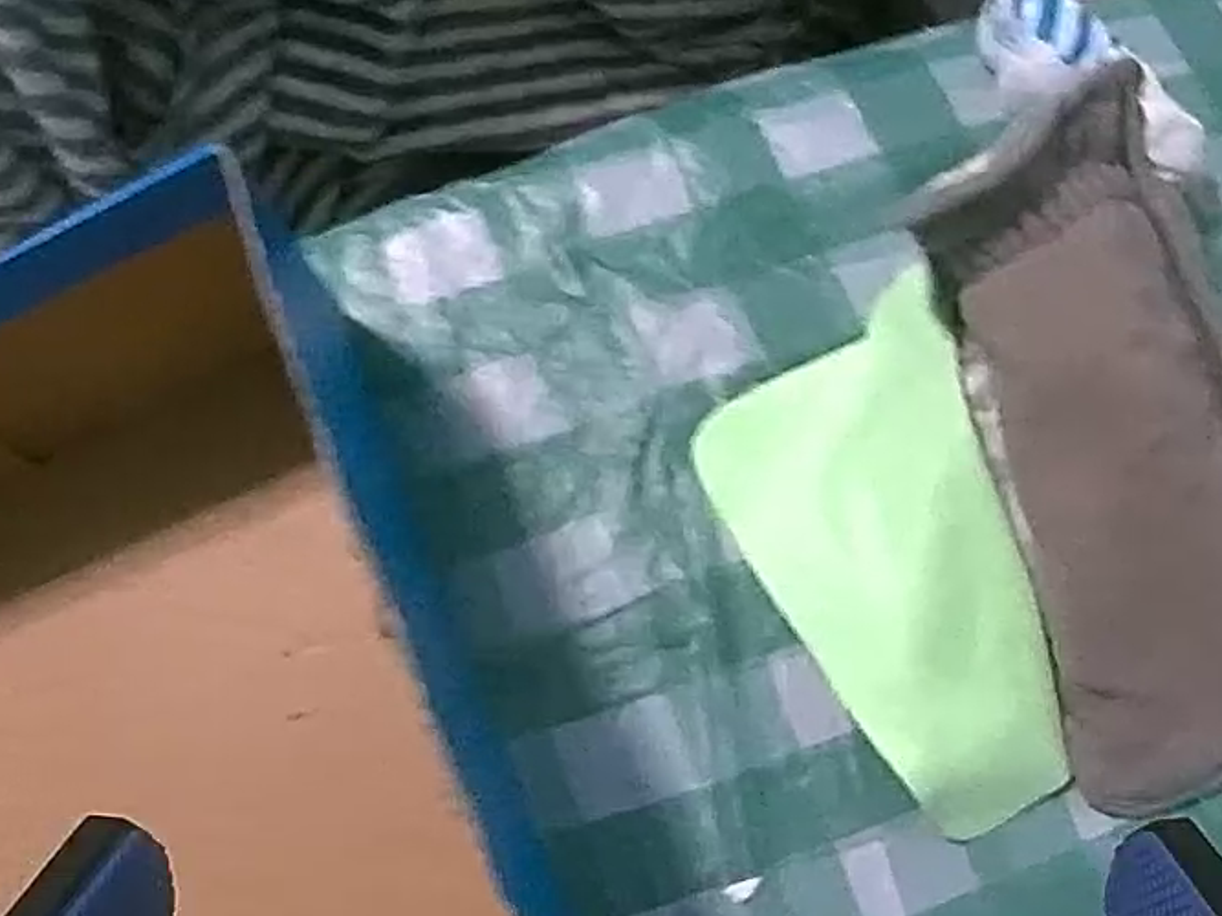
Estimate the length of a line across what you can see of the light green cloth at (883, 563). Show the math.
Real size ≈ 15.4 cm
Endpoints: (808, 363), (984, 831)
Size in pixels = √((984 - 808)² + (831 - 363)²) = 500 px
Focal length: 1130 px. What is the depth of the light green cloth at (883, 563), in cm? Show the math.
Depth = focal length · real size / size in pixels = 1130 · 15.4 / 500 = 34.8 cm
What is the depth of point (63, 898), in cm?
9.0
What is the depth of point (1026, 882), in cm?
30.6
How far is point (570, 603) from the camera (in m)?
0.340
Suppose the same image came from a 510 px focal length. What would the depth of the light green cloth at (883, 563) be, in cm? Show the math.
Depth = focal length · real size / size in pixels = 510 · 15.4 / 500 = 15.7 cm
